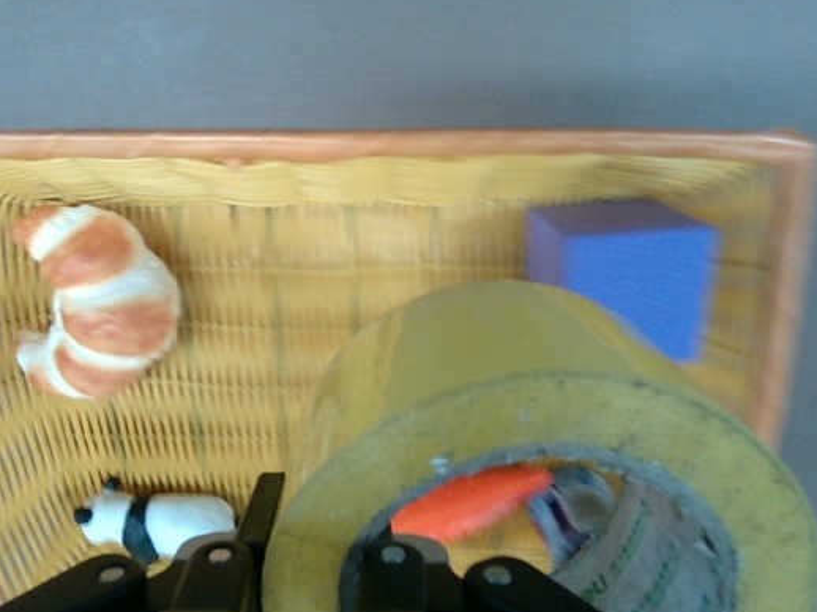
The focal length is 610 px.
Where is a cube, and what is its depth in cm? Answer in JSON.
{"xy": [634, 256], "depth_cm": 25.0}
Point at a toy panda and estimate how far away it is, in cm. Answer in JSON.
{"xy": [155, 524], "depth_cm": 33.7}
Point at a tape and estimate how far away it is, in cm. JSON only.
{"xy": [484, 374], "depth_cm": 10.8}
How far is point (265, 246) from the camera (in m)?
0.317
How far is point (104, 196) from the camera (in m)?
0.300
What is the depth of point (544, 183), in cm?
28.1
